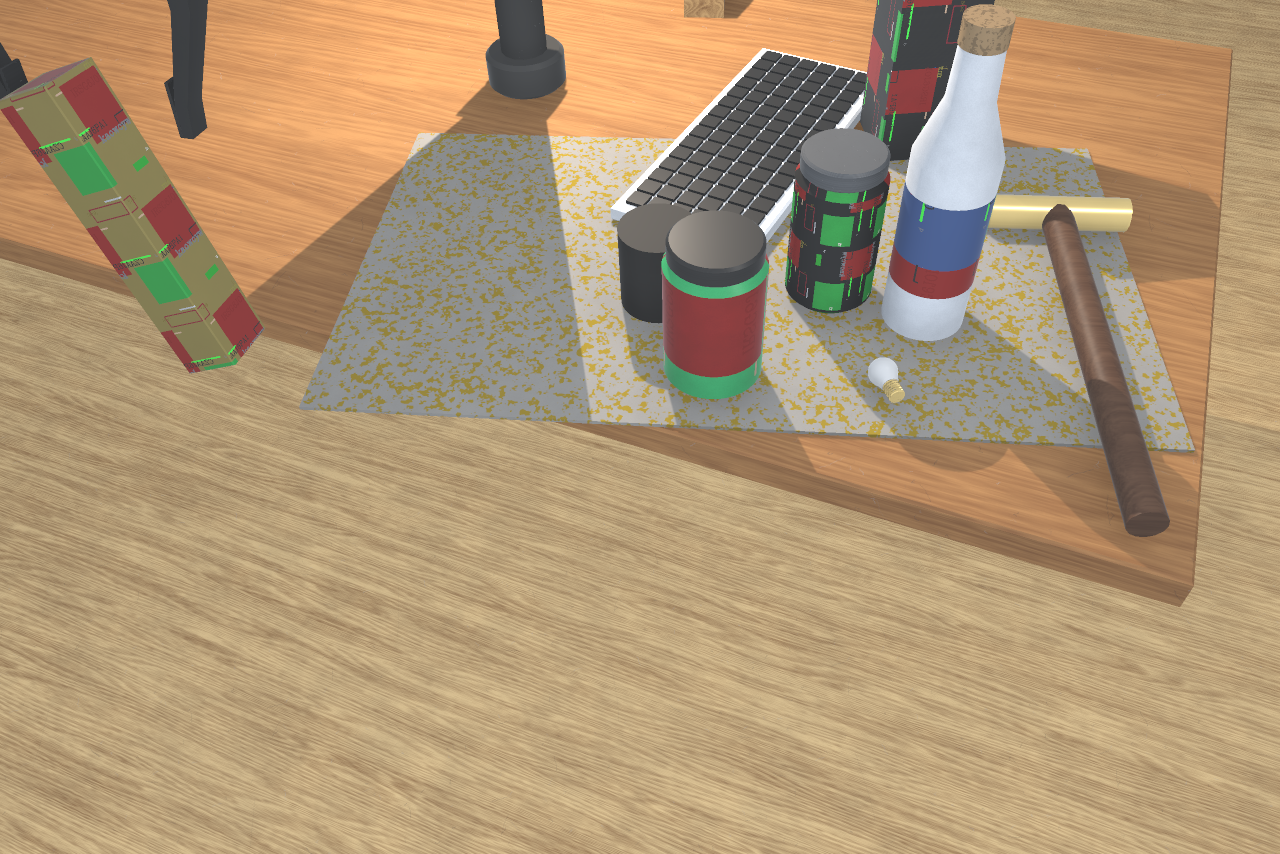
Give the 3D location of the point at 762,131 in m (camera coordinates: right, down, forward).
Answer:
(0.109, -0.264, 0.917)

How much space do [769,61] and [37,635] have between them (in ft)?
3.90

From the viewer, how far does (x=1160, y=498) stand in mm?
619

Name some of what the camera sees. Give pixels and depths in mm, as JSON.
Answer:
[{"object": "hammer", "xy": [1095, 341], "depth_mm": 710}, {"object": "box", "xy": [134, 213], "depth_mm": 591}]

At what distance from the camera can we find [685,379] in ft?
2.31

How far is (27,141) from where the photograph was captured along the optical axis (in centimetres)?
57.0

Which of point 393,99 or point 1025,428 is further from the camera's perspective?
point 393,99

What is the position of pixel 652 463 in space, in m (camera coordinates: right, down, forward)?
(0.019, 0.055, 1.544)

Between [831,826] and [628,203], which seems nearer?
[628,203]

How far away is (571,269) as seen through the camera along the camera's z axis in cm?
82.0

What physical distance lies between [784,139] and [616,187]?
155mm

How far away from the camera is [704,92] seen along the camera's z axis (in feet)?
3.29

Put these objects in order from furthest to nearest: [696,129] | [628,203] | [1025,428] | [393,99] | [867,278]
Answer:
[393,99]
[696,129]
[628,203]
[867,278]
[1025,428]

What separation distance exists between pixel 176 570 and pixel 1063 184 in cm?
122.8

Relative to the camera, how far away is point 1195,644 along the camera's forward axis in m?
1.31

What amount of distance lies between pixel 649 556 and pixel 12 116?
1.00 metres

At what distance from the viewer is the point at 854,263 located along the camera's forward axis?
73.5 cm

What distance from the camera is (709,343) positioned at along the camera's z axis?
26.45 inches
